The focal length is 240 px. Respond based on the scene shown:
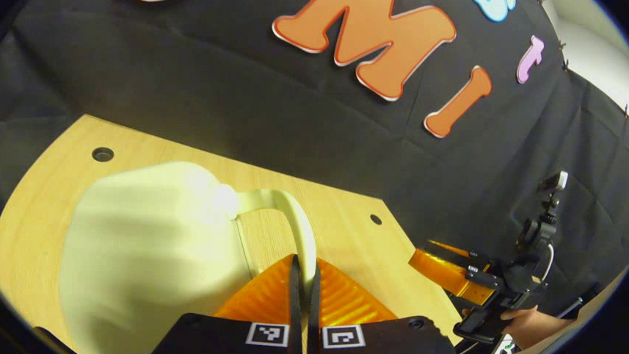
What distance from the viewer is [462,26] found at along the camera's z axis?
0.372 m

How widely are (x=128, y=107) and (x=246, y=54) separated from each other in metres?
0.307

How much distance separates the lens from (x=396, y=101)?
53.5 cm

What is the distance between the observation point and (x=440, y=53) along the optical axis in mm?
434

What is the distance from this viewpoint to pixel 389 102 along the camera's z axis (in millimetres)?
534

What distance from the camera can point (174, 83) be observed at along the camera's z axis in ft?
1.235

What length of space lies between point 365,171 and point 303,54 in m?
0.445

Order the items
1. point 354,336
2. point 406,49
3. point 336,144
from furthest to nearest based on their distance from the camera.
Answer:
point 336,144, point 406,49, point 354,336

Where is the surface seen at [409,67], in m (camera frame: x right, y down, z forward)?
(0.219, -0.280, 0.450)

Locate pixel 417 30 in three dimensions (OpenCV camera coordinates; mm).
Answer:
(228, -352, 376)

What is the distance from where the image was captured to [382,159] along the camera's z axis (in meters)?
0.694

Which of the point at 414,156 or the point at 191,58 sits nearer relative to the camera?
the point at 191,58

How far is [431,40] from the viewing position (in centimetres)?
39.8

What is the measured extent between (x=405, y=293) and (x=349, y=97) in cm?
61.3

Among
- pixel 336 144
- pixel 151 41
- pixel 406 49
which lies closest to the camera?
pixel 151 41

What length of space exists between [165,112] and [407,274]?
0.827 meters

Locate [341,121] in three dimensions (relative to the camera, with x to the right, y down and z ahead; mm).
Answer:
(67, -153, 558)

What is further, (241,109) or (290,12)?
(241,109)

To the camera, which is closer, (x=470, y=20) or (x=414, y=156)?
(x=470, y=20)

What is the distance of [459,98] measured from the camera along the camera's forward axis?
54.8 cm

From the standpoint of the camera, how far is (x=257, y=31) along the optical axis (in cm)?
34.0

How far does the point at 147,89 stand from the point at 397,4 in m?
0.552

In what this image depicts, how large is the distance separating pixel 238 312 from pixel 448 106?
2.313 ft
